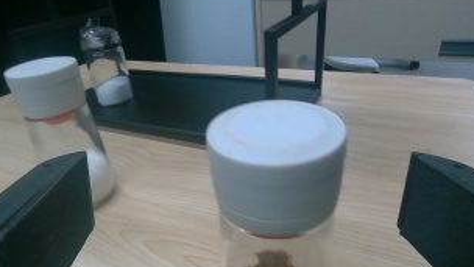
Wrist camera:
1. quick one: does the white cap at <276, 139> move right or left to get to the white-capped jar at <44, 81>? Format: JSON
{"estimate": "left"}
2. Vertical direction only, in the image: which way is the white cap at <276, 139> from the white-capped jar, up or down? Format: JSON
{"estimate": "down"}
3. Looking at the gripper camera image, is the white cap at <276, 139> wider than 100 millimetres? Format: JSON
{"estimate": false}
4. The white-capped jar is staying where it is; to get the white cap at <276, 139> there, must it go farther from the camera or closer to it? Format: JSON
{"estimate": "farther"}
